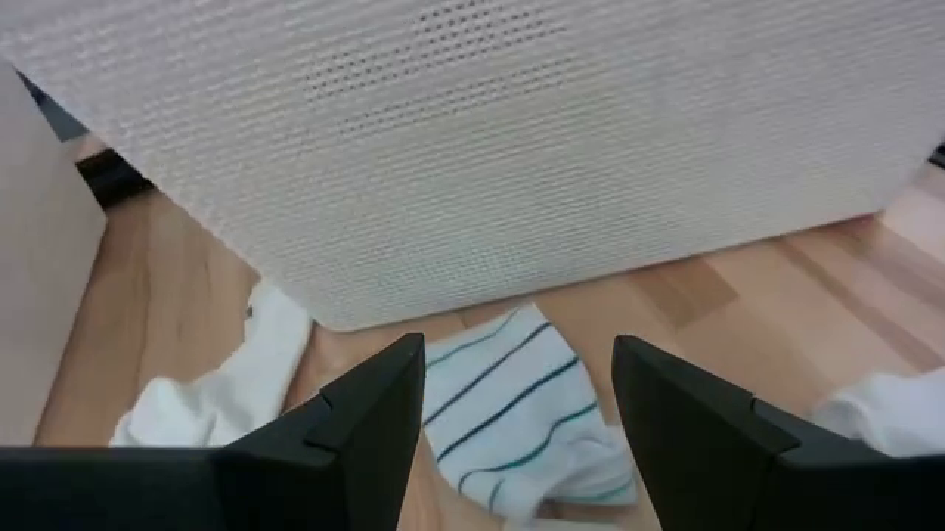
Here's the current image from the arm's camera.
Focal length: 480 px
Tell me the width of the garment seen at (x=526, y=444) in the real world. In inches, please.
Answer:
3 in
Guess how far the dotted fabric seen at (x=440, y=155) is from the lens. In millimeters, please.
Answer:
185 mm
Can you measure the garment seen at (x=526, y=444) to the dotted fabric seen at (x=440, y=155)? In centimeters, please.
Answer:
13 cm
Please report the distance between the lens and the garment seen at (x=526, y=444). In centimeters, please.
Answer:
20 cm
